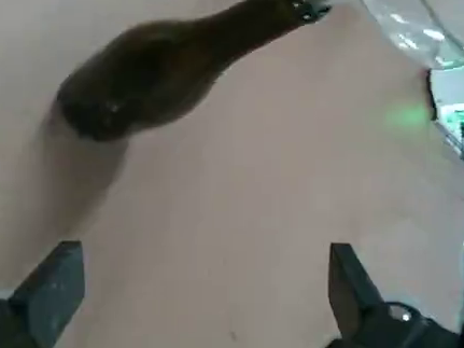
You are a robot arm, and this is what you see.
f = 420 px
<question>The dark bottle is on the left or the right of the end effector?</question>
<answer>left</answer>
<question>By how much should the gripper move forward to bring its tips level with the dark bottle? I need it in centimetres.</question>
<answer>16.4 cm</answer>
<question>Which way, up or down in the wrist camera picture, should the jaws move so they point straight at the dark bottle?</question>
<answer>up</answer>
